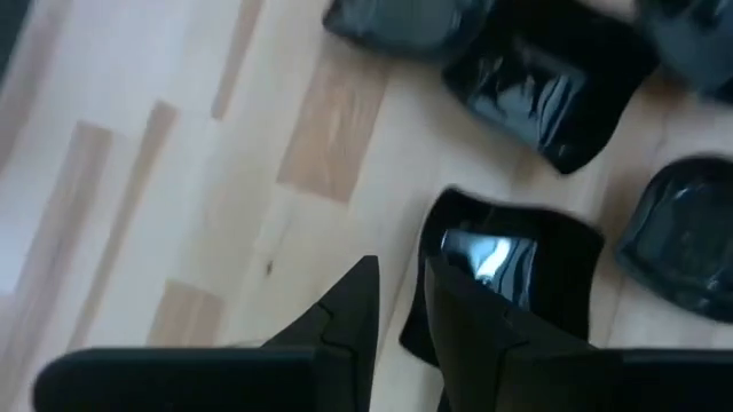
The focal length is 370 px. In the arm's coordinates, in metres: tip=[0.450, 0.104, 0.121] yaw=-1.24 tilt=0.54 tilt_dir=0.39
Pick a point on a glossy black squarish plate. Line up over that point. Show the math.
Glossy black squarish plate: at (676, 245)
Spot straight below the gripper: (391, 273)
Gap right in the image ≈ 0.148 m
Gap up in the image ≈ 0.015 m
Image right, in the arm's axes = (cos(yaw), sin(yaw)) = (cos(-1.24), sin(-1.24)) = (0.325, -0.946)
Image up, in the arm's axes = (-sin(yaw), cos(yaw)) = (0.946, 0.325)
Move = gap right × image right + gap up × image up = 0.148 × (0.325, -0.946) + 0.015 × (0.946, 0.325) = (0.062, -0.135) m
Goal = tip + move = (0.450, 0.104) + (0.062, -0.135) = (0.512, -0.031) m
Length of the move = √(0.062² + (-0.135)²) = 0.149 m
Already lined up (within 0.02 m)? 0.149 ≥ 0.02, so no
